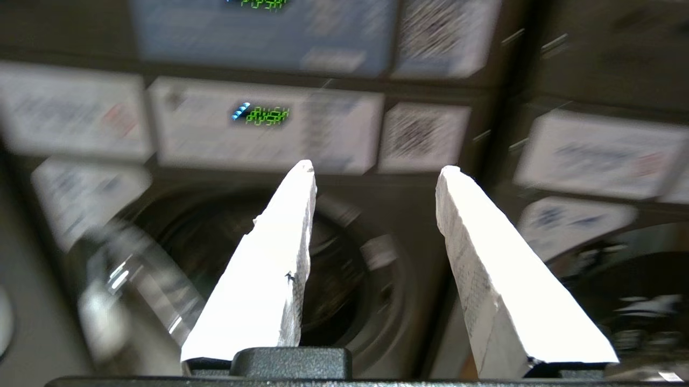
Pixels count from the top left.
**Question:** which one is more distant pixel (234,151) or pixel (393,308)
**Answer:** pixel (393,308)

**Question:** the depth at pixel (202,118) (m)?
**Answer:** about 0.405 m

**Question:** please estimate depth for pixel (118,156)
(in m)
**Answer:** about 0.429 m

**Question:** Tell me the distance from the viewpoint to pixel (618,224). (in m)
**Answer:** about 0.508 m

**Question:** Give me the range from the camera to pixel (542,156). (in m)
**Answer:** about 0.461 m

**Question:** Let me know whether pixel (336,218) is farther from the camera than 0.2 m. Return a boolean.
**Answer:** true

